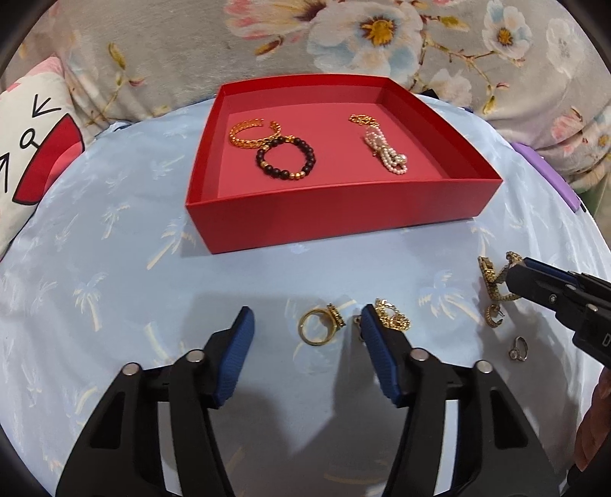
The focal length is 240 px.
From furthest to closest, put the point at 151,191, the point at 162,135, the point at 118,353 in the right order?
the point at 162,135 → the point at 151,191 → the point at 118,353

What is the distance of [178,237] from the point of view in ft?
0.53

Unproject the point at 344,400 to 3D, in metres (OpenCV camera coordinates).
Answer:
(0.019, 0.075, 0.098)

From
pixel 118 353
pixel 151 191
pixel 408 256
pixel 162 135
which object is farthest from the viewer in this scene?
pixel 162 135

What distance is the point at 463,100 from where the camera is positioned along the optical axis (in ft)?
1.24

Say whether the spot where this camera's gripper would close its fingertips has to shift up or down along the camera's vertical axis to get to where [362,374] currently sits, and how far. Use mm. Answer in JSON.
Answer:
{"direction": "down", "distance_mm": 31}

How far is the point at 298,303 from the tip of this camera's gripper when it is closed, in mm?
6

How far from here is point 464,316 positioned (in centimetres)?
12.6

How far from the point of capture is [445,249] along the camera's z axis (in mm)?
163

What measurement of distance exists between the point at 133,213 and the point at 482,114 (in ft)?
2.27

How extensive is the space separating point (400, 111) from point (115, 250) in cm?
37.0

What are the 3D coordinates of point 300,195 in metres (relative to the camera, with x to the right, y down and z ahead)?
(-0.003, -0.028, 0.125)

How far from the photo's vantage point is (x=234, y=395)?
9.7cm

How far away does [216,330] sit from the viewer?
4.71 inches

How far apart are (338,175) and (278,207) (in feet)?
0.32

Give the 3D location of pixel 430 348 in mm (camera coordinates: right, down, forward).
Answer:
(73, 58, 115)

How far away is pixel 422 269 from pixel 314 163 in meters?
0.13

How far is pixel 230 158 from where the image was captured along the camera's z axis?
21.6 cm

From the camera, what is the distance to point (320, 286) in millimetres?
141

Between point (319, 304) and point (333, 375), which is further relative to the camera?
point (319, 304)

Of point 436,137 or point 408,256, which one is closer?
point 408,256

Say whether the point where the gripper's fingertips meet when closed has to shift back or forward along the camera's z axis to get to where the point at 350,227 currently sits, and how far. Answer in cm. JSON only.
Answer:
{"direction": "forward", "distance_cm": 2.7}

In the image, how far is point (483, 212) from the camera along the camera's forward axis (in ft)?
0.64

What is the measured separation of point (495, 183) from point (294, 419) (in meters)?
0.22

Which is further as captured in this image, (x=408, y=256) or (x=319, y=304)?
(x=408, y=256)

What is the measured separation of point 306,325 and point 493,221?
8.67 inches

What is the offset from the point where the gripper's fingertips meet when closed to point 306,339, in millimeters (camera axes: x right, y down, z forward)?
(0, 14, -12)
